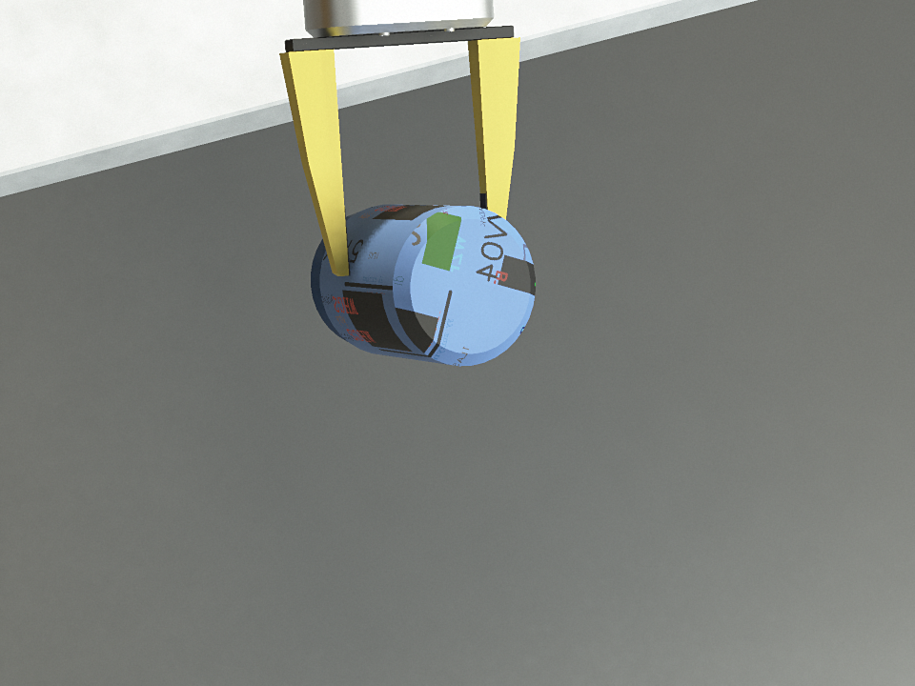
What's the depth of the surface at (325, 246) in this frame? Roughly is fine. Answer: Relative to the camera, the surface at (325, 246) sits at a depth of 1.2 m.
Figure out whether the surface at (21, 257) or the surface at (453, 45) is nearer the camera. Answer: Of the surface at (21, 257) and the surface at (453, 45), the one nearer the lens is the surface at (453, 45).
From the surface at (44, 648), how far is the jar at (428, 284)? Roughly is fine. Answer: The distance separating the surface at (44, 648) and the jar at (428, 284) is roughly 1.4 m.
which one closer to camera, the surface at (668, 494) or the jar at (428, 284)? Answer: Depth-wise, of the surface at (668, 494) and the jar at (428, 284), the nearer is the jar at (428, 284).
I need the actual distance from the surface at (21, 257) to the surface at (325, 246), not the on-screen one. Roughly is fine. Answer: The 3D distance between the surface at (21, 257) and the surface at (325, 246) comes to 1.5 m.
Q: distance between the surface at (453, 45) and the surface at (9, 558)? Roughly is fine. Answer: distance from the surface at (453, 45) to the surface at (9, 558) is roughly 1.0 m
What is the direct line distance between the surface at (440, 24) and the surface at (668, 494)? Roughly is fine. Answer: The 3D distance between the surface at (440, 24) and the surface at (668, 494) comes to 1.4 m.
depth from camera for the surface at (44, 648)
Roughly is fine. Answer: The camera depth at the surface at (44, 648) is 2.4 m.
